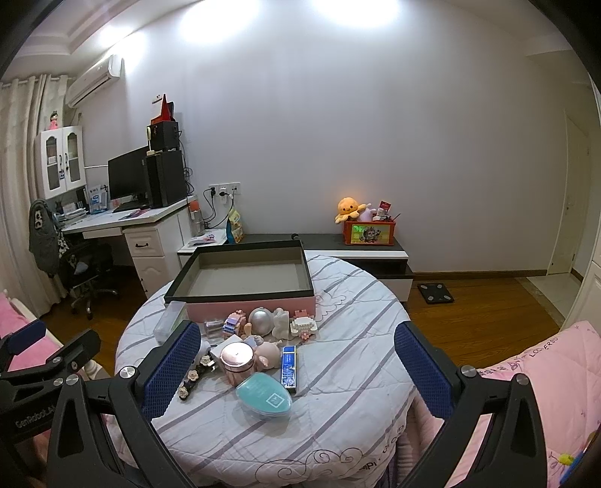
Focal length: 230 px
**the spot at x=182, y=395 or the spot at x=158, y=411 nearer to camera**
spot at x=158, y=411

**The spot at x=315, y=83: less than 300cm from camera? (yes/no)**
yes

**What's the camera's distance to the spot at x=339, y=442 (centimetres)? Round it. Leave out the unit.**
20

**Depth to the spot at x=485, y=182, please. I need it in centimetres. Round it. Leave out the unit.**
134

